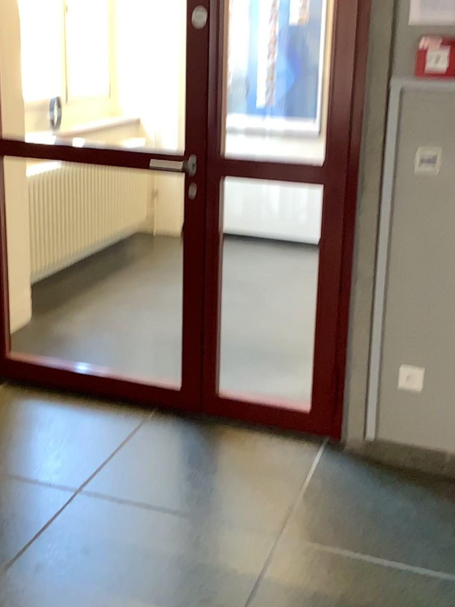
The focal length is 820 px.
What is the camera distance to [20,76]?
13.1 feet

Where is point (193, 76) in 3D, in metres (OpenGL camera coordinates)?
(-0.13, 0.85, -3.01)

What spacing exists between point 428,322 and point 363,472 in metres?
0.60

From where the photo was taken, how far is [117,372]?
3645 millimetres

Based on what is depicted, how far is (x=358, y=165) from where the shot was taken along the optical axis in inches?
112

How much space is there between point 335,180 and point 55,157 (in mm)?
1144

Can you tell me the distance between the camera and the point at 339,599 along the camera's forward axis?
7.90ft

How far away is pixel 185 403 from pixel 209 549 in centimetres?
88

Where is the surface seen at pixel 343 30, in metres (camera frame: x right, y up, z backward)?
(0.41, 0.95, -2.78)

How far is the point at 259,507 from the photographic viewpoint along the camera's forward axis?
9.31ft

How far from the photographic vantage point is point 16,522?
2.70 m

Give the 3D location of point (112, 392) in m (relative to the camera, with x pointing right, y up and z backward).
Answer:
(-0.49, -0.37, -3.54)

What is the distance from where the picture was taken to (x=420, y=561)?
8.48 feet

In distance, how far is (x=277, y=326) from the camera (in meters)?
4.26

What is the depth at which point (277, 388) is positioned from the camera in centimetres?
366
